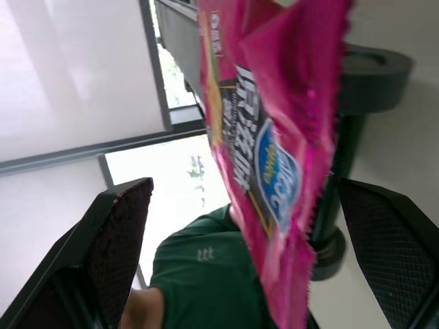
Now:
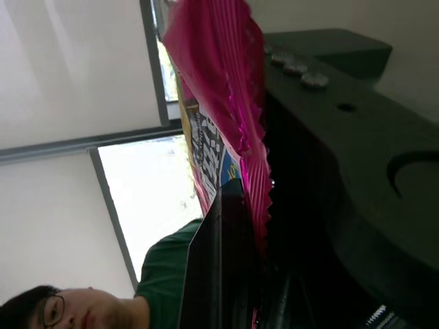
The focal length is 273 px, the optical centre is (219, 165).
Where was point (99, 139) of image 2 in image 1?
[106, 145]
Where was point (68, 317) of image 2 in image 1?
hidden
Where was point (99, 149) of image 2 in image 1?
[106, 155]
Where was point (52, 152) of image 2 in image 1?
[63, 160]
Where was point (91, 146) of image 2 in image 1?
[100, 152]
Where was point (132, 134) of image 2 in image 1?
[137, 139]
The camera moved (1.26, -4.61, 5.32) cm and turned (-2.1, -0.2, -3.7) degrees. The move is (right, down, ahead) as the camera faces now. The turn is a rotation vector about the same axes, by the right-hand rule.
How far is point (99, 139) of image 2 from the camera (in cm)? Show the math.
Match in image 1: (106, 145)
Lens distortion: small
Corrected for the turn = (106, 145) rotated by (2.1, 0.2, 3.7) degrees = (109, 128)
Parallax in y = 128 - 139 = -11 px
Pixels from centre = 128 - 165 = -37 px
Depth = (focal length × move down - pixels from centre × move ahead) / parallax = (273 × (-4.61) - (-37) × 5.32) / (-11) = (-1258.53 - (-196.84)) / (-11) = -1061.69 / (-11) = 96.5 cm
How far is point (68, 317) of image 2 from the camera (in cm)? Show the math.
Match in image 1: hidden, so can't triangulate
Depth ≈ 60.9 cm
